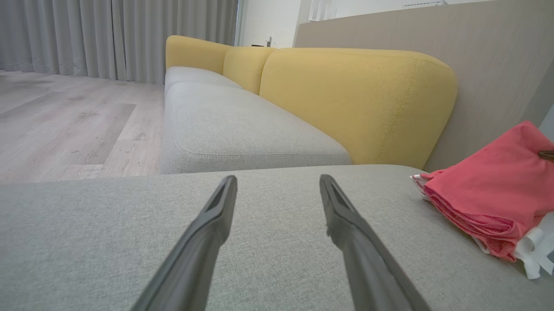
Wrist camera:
As the crow flies, the surface at (169, 71) to the surface at (82, 74) is 1.60m.
The distance between the camera and the surface at (43, 98) comes out to 1.59m.
Between the yellow backrest at (355, 99) and the surface at (501, 261), the nearer to the camera turns out to be the surface at (501, 261).
The distance between the camera and the surface at (82, 74) comes out to 2.59m.
